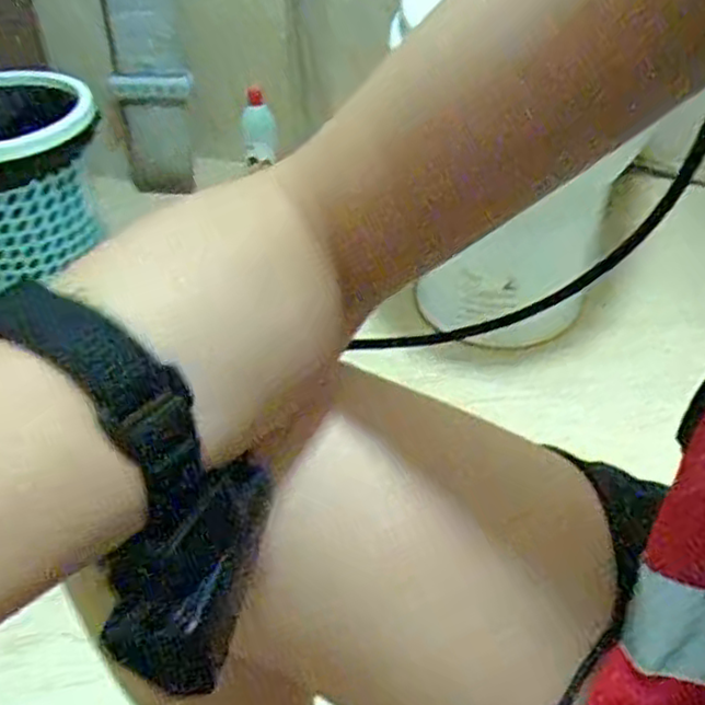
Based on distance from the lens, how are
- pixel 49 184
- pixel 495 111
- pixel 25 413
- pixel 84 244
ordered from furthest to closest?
pixel 84 244 → pixel 49 184 → pixel 495 111 → pixel 25 413

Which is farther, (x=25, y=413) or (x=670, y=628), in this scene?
(x=670, y=628)

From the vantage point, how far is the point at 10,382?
195mm

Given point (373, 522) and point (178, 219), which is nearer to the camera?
point (178, 219)

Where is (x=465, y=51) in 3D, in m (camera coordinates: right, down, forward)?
(0.037, -0.097, 0.243)

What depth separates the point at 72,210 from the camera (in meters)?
1.00

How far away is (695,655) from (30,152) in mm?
870

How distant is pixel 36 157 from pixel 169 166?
0.46 meters

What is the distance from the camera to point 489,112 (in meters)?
0.26

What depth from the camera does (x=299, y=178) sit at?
262mm

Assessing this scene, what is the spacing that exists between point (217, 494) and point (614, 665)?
0.19m

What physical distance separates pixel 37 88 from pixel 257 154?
1.074ft

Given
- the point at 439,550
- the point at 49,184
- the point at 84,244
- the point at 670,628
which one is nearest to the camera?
the point at 670,628

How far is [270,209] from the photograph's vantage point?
0.865 feet

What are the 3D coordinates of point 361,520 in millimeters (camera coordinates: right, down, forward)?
(4, 71, 318)

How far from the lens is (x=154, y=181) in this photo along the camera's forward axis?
1.34 meters

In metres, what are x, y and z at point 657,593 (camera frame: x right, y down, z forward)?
(0.118, 0.094, 0.291)

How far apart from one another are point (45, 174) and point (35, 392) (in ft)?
2.73

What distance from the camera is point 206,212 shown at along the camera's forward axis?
26.0 centimetres

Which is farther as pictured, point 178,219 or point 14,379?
point 178,219

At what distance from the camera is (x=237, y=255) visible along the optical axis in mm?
272

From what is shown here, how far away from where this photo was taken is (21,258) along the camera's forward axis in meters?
1.01

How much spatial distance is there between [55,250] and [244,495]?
88.6cm
